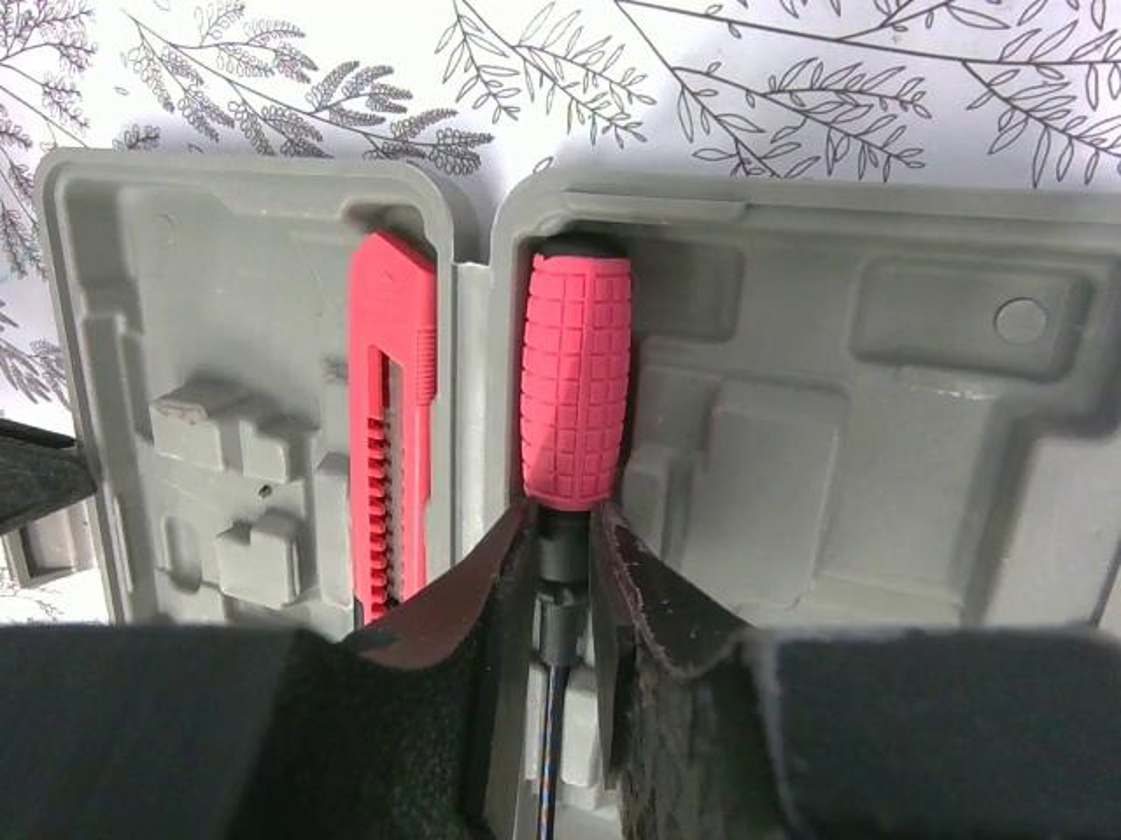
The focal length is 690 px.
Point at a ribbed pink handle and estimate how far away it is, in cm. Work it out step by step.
Pixel: (578, 310)
Endpoints: (566, 510), (582, 258)
Span in the image = √((582 − 566)² + (510 − 258)²) = 253 px
True span ≈ 5.1 cm
Depth = focal length × true span ÷ span in the image = 690 × 5.1 ÷ 253 = 13.9 cm
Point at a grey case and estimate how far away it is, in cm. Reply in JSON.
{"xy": [873, 398], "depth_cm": 13.0}
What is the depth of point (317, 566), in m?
0.185
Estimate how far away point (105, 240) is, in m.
0.183
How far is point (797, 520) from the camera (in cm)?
13.3
